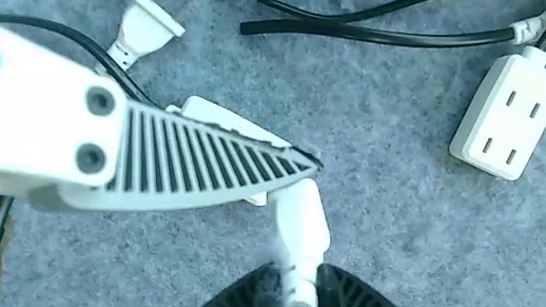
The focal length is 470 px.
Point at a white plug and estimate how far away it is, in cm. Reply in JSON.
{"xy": [149, 27], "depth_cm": 20.3}
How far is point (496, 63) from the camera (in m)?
0.219
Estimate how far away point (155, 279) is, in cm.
21.2
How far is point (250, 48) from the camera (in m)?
0.217
